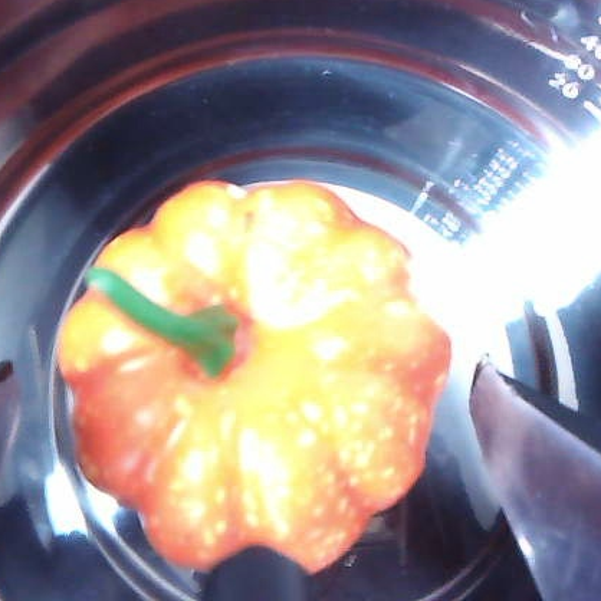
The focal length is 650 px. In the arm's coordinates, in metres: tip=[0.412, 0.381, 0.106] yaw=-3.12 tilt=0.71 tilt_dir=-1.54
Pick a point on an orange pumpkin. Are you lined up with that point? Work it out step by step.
Orange pumpkin: pixel (258, 371)
Going straight down, the gripper lands at: (246, 379)
Offset right in the image ≈ 0.002 m
Offset up in the image ≈ -0.002 m
Image right, in the arm's axes = (cos(yaw), sin(yaw)) = (cos(-3.12), sin(-3.12)) = (-1.000, -0.022)
Image up, in the arm's axes = (-sin(yaw), cos(yaw)) = (0.022, -1.000)
Move = offset right × image right + offset up × image up = 0.002 × (-1.000, -0.022) + (-0.002) × (0.022, -1.000) = (-0.002, 0.002) m
Goal = tip + move = (0.412, 0.381) + (-0.002, 0.002) = (0.410, 0.383) m
Distance to move = √((-0.002)² + 0.002²) = 0.003 m
Lined up (within 0.02 m)? 0.003 < 0.02, so yes
